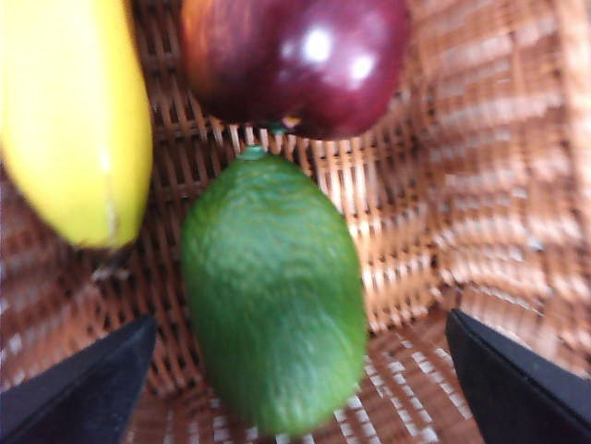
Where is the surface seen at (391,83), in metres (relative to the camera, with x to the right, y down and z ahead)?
(0.025, -0.039, 0.119)

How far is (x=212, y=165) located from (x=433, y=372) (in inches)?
4.46

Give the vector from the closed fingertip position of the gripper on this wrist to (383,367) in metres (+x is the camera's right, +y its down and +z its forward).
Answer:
(0.031, 0.027, 0.041)

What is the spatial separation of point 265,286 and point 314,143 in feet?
0.251

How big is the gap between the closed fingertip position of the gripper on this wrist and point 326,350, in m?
0.013

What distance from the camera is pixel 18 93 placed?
107 millimetres

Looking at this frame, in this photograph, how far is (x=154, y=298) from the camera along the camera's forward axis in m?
0.162

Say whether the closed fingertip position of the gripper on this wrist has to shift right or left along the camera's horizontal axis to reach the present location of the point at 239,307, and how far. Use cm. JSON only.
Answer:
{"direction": "left", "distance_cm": 1.7}

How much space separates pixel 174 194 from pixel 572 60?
0.136m

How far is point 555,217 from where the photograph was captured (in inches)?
5.33

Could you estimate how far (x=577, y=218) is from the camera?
0.427ft

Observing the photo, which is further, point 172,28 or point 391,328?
point 391,328

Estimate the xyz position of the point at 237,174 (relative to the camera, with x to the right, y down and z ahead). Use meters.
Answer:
(-0.019, -0.014, 0.121)

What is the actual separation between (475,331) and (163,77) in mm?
131

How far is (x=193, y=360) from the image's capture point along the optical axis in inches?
6.58

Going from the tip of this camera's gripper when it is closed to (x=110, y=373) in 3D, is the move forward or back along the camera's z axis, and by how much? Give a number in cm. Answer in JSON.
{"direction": "back", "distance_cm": 2.4}

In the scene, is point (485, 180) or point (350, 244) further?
point (485, 180)

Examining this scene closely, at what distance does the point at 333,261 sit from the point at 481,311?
3.24 inches

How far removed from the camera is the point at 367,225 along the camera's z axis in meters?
0.174

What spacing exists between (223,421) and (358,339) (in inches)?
2.56

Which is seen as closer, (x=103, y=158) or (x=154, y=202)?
(x=103, y=158)

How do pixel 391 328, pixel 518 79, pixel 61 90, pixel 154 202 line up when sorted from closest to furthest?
pixel 61 90, pixel 518 79, pixel 154 202, pixel 391 328

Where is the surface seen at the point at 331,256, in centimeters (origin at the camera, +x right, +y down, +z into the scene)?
(0.8, 0.9, 11.4)

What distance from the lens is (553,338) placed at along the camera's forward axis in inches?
5.60

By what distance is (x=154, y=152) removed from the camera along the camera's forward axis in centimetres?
15.4

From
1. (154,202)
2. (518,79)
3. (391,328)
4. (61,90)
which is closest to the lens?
(61,90)

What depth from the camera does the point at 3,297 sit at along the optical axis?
0.119 m
